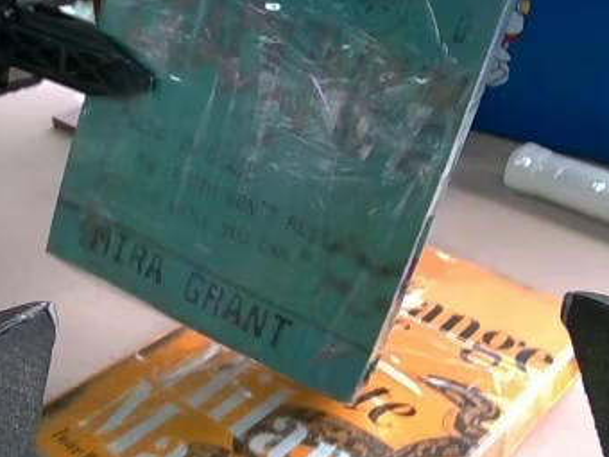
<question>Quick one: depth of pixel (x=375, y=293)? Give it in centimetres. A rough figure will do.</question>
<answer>25</answer>
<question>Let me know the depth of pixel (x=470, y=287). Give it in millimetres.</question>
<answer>330</answer>
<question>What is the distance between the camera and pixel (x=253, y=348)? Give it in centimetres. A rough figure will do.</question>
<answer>27</answer>
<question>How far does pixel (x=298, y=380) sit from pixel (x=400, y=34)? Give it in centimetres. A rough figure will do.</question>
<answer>13</answer>
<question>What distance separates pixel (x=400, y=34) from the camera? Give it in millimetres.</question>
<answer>238</answer>
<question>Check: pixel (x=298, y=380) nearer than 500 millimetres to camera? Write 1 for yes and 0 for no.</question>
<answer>1</answer>
